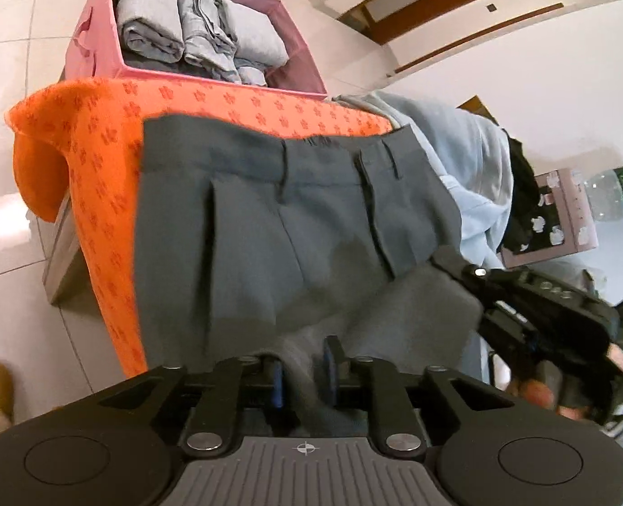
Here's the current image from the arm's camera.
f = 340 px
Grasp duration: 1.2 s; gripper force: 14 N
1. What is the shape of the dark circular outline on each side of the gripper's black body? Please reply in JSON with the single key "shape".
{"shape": "oval"}
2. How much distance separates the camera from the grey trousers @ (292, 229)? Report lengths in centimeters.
22.4 cm
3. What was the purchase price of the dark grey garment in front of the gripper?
The photo does not show what the garment cost, so its price cannot be determined.
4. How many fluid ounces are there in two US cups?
16 US fluid ounces
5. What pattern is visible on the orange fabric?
The orange fabric bears a repeated pattern of small, darker, flower-like or paw-like motifs.
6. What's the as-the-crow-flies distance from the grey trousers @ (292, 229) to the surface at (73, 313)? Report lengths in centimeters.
81.0 cm
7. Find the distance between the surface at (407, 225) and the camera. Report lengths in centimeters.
36.5 cm
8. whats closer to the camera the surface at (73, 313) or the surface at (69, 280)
the surface at (69, 280)
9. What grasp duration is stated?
1.2 s
